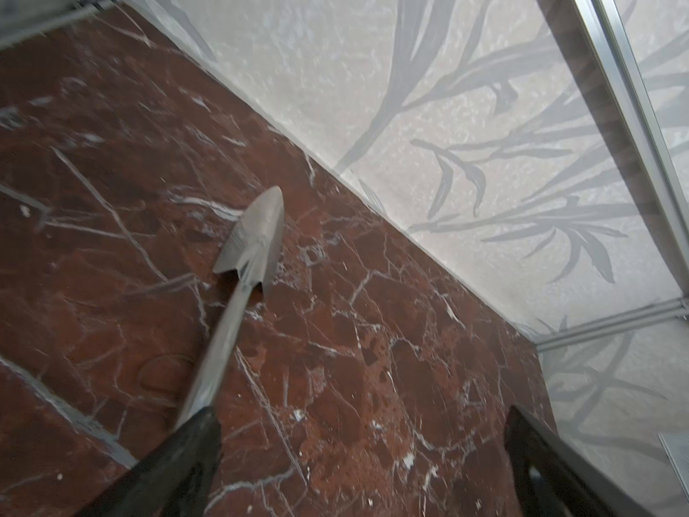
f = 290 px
Forward distance along the gripper's axis, fingertips to the grey metal trowel @ (253, 241) (cm)? Format: JSON
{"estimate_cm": 23.6}
left shift needed to align gripper with the grey metal trowel @ (253, 241)? Format: JSON
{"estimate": true}
